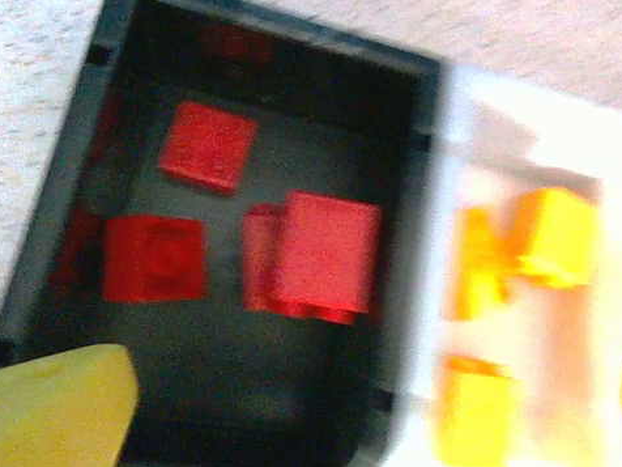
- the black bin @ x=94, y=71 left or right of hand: left
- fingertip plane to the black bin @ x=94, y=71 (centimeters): 9
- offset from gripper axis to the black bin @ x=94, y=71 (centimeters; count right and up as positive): (-9, 3)
